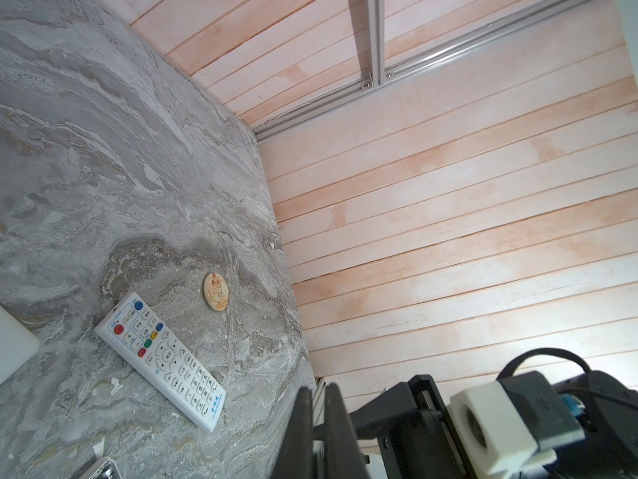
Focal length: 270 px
Which is farther away in this picture, the point at x=462, y=126 or the point at x=221, y=117? Reply in plain English.
Comparing how far the point at x=462, y=126 and the point at x=221, y=117 are from the camera, the farther is the point at x=462, y=126.
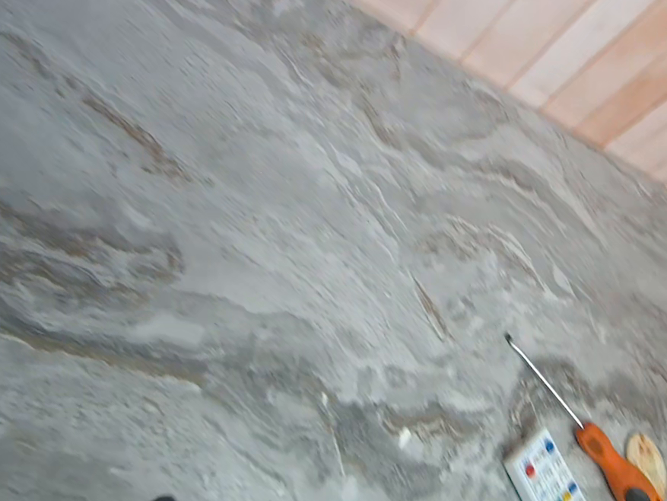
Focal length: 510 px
Which is farther away in this picture, the point at x=398, y=343 or the point at x=40, y=108? Reply in plain English.
Comparing how far the point at x=398, y=343 and the point at x=40, y=108 are from the camera, the farther is the point at x=398, y=343.
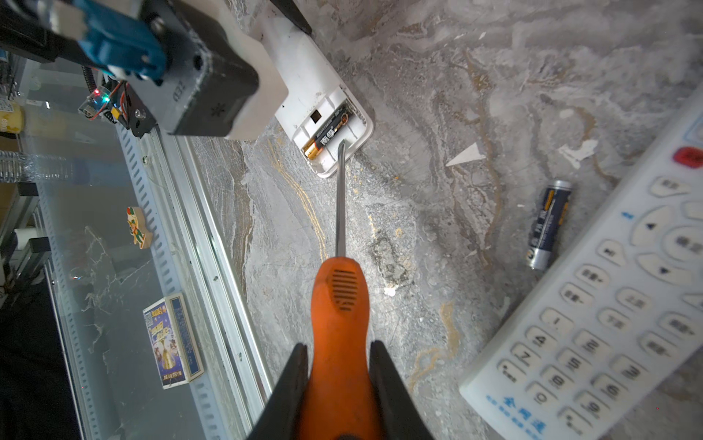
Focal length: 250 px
Which is farther away in this picture, the point at x=495, y=377 or the point at x=99, y=324? Reply in plain English.
Comparing how far the point at x=495, y=377 and the point at x=99, y=324 are from the camera, the farther is the point at x=99, y=324.
